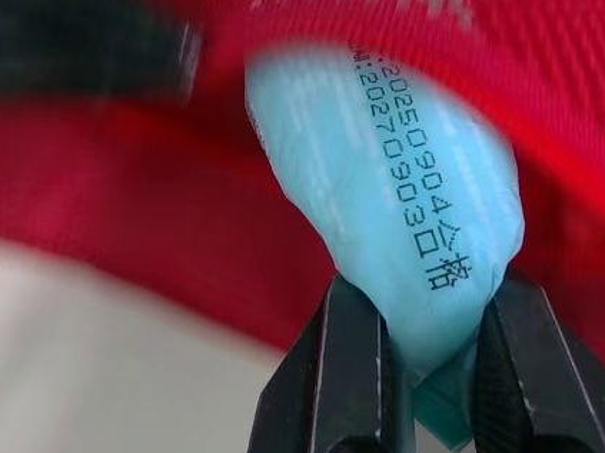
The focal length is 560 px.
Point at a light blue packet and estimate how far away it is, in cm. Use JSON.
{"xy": [392, 216], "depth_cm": 7.6}
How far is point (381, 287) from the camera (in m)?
0.073
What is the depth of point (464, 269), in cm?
7.3
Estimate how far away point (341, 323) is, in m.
0.068
